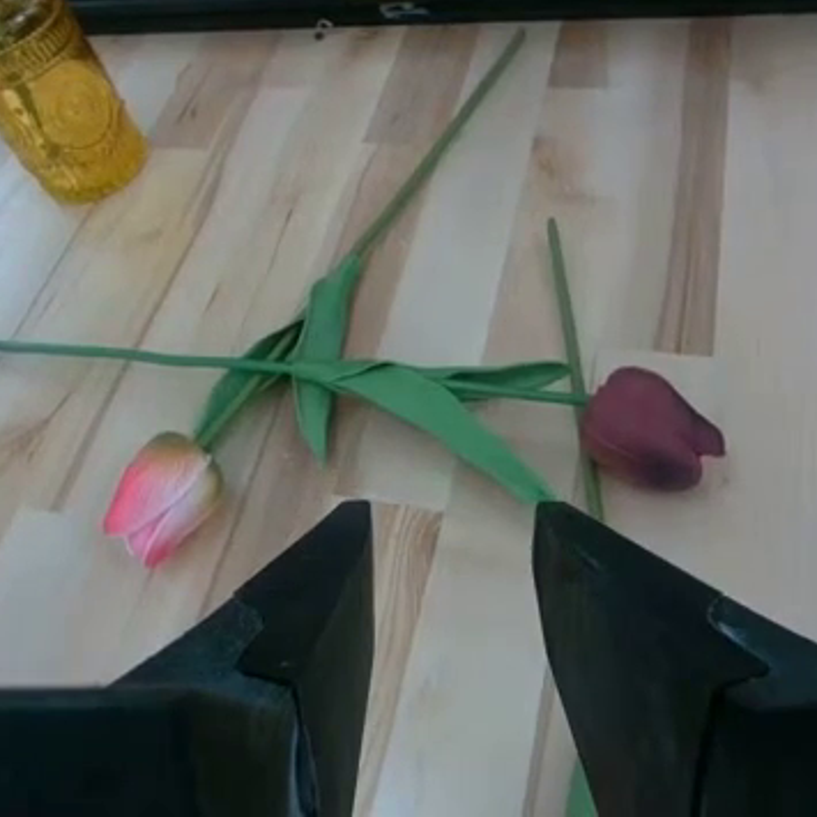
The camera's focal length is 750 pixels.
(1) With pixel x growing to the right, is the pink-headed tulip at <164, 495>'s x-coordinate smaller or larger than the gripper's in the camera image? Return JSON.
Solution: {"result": "smaller"}
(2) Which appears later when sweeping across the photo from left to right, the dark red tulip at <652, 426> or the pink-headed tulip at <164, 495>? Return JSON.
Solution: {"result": "the dark red tulip"}
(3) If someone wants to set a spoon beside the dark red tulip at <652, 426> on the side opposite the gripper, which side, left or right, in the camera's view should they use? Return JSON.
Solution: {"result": "right"}
